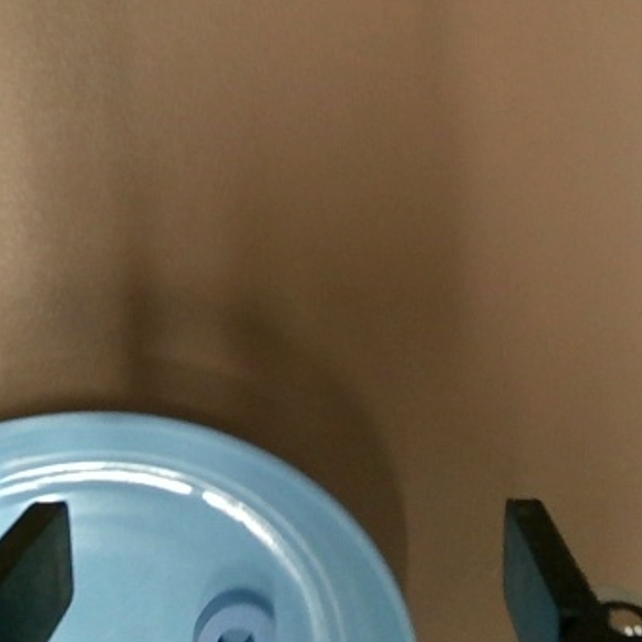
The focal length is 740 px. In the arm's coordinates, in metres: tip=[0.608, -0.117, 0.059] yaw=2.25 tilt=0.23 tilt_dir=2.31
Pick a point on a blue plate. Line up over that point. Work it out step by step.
Blue plate: at (224, 570)
Where the gripper would land: (267, 452)
Error right in the image ≈ -0.012 m
Error up in the image ≈ -0.043 m
Image right, in the arm's axes = (cos(yaw), sin(yaw)) = (cos(2.25), sin(2.25)) = (-0.628, 0.778)
Image up, in the arm's axes = (-sin(yaw), cos(yaw)) = (-0.778, -0.628)
Move = error right * image right + error up * image up = -0.012 * (-0.628, 0.778) + (-0.043) * (-0.778, -0.628) = (0.041, 0.018) m
New position = tip + move = (0.608, -0.117) + (0.041, 0.018) = (0.649, -0.099) m
Distance to move = sqrt(0.041^2 + 0.018^2) = 0.045 m
Lined up already (within 0.02 m)? 0.045 >= 0.02, so no
